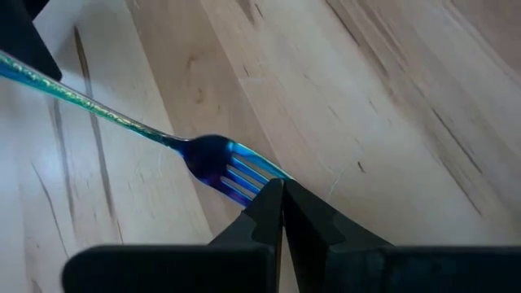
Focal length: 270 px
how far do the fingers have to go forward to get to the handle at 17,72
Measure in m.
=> 0.033
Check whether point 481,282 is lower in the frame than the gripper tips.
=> Yep
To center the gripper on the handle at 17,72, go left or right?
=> left
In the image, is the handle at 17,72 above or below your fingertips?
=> Above
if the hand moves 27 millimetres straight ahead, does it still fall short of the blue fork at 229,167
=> Nope
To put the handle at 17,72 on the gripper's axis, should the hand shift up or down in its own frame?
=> up
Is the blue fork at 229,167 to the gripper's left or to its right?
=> left
